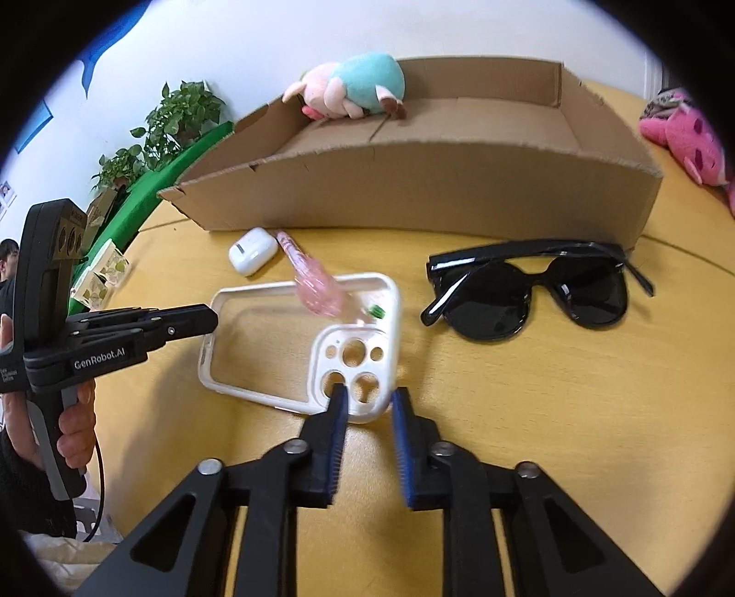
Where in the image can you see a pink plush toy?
(685,138)

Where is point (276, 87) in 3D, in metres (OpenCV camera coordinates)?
(-0.365, -0.909, 0.788)

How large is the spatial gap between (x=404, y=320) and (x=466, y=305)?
0.04m

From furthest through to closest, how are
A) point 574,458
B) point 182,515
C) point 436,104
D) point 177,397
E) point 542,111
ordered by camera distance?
point 436,104
point 542,111
point 177,397
point 574,458
point 182,515

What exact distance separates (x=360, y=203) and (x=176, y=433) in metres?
0.22

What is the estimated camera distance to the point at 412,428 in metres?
0.09

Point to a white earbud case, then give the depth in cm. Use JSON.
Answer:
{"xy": [253, 250], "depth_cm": 21.8}

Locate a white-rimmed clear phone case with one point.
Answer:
[267, 340]

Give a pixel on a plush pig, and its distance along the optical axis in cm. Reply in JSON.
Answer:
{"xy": [354, 85], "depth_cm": 28.6}

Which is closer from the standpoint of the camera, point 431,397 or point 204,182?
point 431,397

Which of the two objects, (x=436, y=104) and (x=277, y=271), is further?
(x=436, y=104)

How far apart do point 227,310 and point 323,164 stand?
0.444ft

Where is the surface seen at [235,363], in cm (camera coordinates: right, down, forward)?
(-9.6, 3.2, 18.6)

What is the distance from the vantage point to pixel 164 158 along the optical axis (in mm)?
884

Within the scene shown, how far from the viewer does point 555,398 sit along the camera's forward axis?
11.7 centimetres

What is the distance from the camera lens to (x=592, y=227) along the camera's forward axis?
127 millimetres

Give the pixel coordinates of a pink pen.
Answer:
(317, 285)

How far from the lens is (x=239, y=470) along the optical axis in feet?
0.22

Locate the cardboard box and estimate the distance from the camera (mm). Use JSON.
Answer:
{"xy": [437, 184], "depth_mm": 149}

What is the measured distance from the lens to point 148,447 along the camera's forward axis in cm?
16.7

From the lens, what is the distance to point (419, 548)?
0.10m

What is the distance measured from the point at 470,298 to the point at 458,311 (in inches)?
0.42

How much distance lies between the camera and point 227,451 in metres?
0.15
